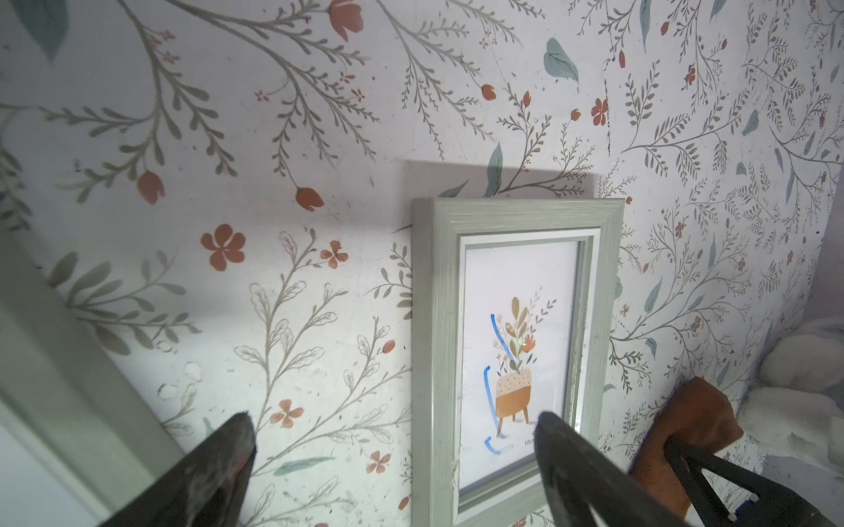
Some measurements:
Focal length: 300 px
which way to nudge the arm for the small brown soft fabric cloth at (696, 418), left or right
right
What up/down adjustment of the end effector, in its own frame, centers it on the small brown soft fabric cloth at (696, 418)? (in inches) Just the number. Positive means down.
6.1
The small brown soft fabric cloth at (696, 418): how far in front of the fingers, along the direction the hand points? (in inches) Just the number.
4.7
